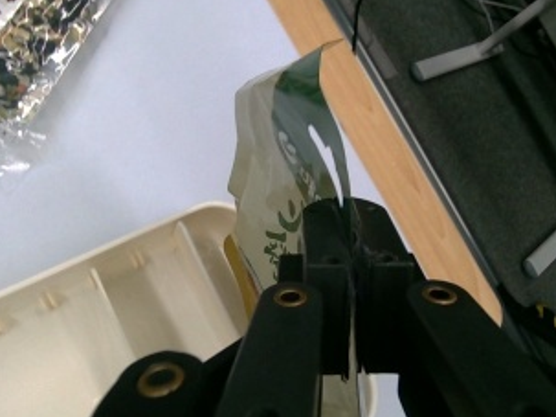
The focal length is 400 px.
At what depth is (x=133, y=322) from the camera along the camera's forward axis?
0.250 m

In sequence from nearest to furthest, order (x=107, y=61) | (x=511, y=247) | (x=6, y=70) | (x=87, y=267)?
(x=87, y=267), (x=6, y=70), (x=107, y=61), (x=511, y=247)

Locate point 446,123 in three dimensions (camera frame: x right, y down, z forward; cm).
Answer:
(59.4, -29.7, 135.6)

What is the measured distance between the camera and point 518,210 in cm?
137.8

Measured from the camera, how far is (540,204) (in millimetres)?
1426

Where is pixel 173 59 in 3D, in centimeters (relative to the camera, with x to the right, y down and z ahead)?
(-7.9, -11.3, 30.6)

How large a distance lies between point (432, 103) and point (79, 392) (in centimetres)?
138.1

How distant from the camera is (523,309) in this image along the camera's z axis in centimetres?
121.7

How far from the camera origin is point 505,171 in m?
1.403

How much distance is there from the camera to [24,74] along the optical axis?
0.827ft

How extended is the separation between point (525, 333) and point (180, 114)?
1.346 metres

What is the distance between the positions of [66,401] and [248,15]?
12.10 inches

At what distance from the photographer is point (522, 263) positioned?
1.323 metres

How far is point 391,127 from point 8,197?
318 millimetres

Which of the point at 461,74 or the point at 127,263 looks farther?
the point at 461,74

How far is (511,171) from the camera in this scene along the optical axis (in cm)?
141.3

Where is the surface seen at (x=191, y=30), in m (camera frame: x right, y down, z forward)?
(-0.067, -0.140, 0.318)

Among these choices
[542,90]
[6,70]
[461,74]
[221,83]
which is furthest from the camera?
[542,90]

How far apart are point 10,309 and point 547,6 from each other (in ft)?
5.371

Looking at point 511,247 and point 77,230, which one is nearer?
point 77,230

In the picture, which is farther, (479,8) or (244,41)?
(479,8)

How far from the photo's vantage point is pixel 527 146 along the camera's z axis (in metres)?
1.480

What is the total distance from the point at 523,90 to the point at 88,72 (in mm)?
1752
